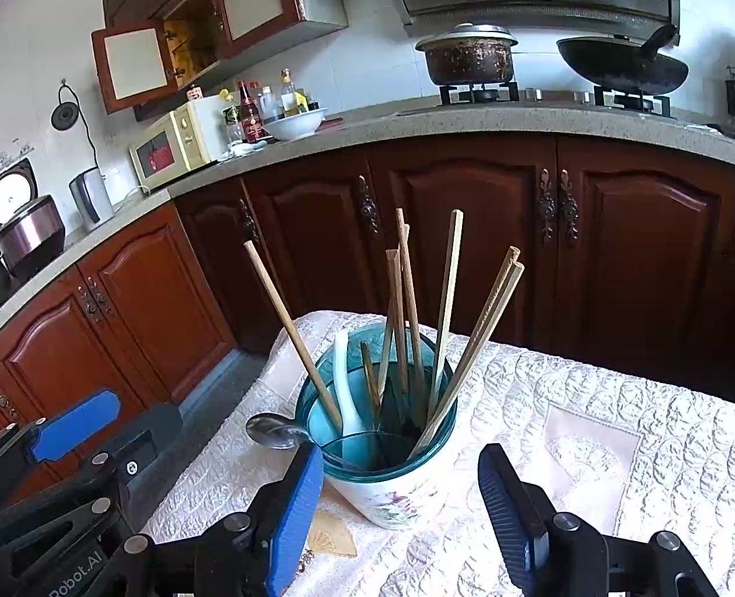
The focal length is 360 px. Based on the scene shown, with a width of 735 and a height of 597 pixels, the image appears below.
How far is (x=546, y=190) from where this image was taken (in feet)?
2.06

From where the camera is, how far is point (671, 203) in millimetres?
495

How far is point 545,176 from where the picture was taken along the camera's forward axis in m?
0.61

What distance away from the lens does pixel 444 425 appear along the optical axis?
22.3cm

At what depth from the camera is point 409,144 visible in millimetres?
712

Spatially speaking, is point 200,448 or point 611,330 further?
point 200,448

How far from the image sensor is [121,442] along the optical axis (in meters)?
0.11

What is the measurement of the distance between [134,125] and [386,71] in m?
1.23

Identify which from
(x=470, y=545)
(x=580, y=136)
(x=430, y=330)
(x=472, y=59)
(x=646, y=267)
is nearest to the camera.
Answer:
(x=470, y=545)

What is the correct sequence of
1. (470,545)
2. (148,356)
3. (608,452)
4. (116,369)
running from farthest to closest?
(148,356), (116,369), (608,452), (470,545)

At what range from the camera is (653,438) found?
0.778 ft

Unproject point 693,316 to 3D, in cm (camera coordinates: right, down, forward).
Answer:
(71.7, 0.0, 55.7)

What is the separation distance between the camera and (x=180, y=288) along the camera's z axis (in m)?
1.22

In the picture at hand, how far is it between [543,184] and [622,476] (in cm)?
55.9

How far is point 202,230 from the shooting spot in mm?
1164

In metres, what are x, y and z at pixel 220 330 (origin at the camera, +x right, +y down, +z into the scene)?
(-0.614, 0.116, 1.409)

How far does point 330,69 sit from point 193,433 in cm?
149.2

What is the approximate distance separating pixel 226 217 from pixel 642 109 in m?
1.21

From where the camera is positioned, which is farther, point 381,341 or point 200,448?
point 200,448

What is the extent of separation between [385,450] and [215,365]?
1.33 metres

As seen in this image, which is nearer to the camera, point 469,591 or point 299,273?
point 469,591

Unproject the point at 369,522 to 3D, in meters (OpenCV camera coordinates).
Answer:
(-0.001, 0.203, 0.284)

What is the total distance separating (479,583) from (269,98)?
4.617ft
